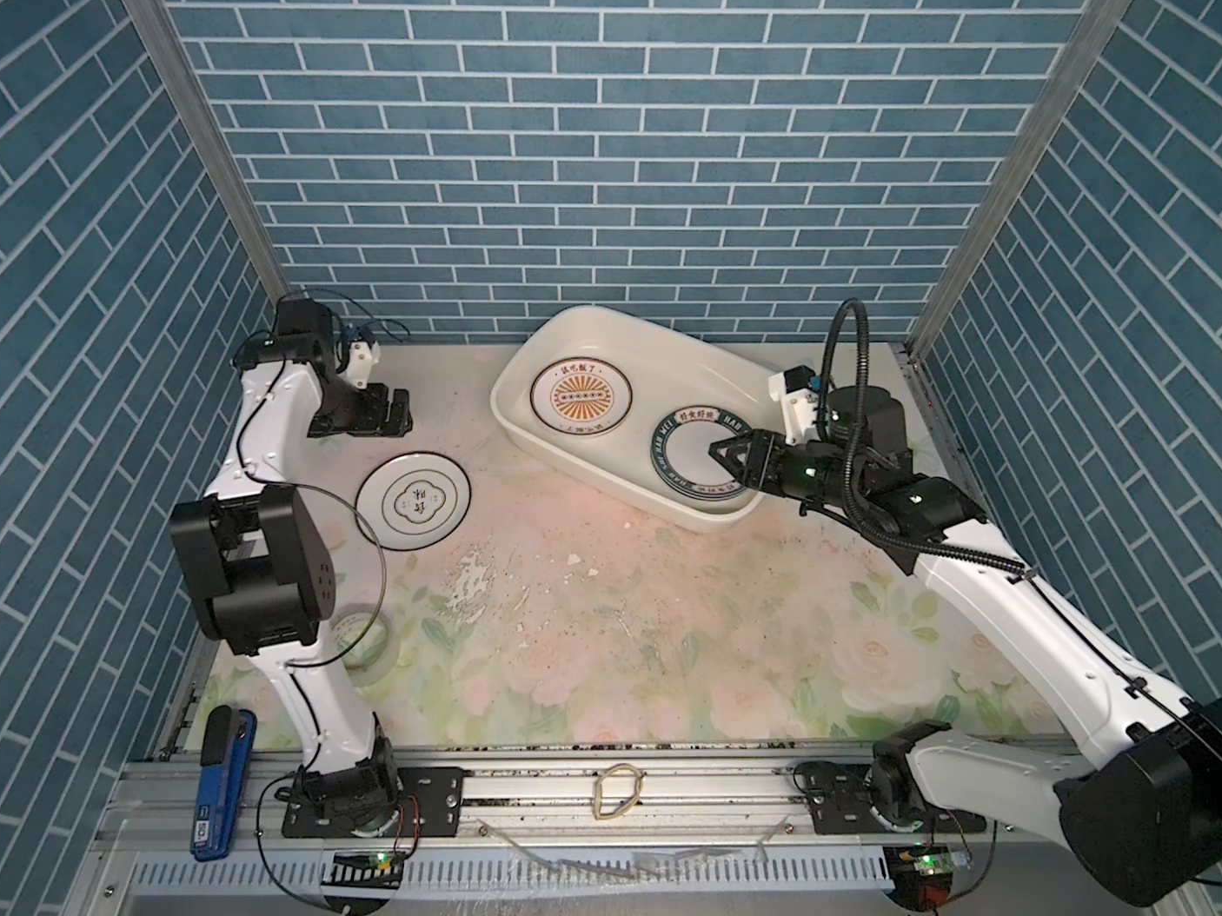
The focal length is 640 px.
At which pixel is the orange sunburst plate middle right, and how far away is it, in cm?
(575, 396), 113.7 cm
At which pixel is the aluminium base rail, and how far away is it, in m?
(146, 809), 0.758 m
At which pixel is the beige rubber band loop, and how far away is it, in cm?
(599, 812), 73.8 cm
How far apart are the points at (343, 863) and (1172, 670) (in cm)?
97.5
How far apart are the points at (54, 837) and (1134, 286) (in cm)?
137.4
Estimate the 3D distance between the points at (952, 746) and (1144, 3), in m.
0.890
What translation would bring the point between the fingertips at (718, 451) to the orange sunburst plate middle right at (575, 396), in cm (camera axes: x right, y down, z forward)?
-18.2, -7.1, 35.3
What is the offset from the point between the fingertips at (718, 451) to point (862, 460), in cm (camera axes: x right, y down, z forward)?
9.2, -0.7, -19.8
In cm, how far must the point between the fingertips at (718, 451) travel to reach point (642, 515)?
25.5
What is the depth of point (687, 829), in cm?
74.4
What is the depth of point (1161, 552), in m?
0.743
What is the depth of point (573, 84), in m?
0.884
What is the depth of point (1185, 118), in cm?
71.5
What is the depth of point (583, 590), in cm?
92.6
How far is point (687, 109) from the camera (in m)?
0.917
